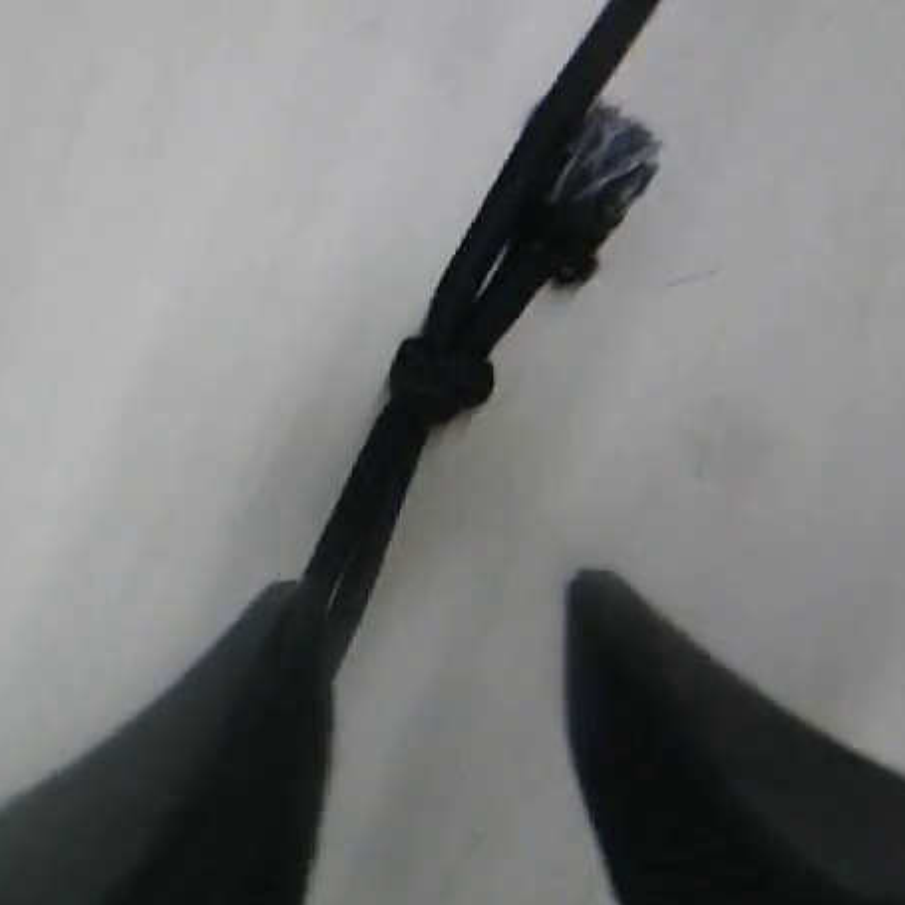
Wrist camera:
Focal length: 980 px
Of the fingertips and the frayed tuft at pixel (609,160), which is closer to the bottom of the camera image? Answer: The fingertips.
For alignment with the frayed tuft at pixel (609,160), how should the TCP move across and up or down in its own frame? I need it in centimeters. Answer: Right: 3.2 cm; up: 5.5 cm.
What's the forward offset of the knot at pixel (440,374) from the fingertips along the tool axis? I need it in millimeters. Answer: 79 mm.
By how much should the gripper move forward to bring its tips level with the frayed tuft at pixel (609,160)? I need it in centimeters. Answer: 9.6 cm.
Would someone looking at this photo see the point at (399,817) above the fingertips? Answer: No.
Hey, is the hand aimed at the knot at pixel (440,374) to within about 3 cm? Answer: Yes.
